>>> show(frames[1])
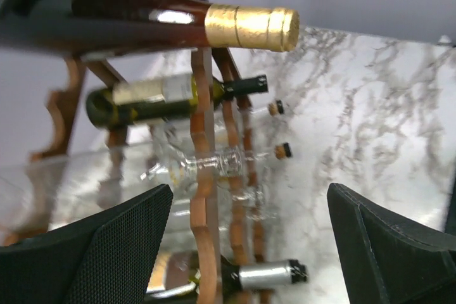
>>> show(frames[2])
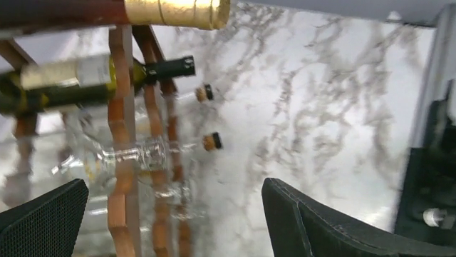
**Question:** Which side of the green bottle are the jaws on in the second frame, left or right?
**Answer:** right

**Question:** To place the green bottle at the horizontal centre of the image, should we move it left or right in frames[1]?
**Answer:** right

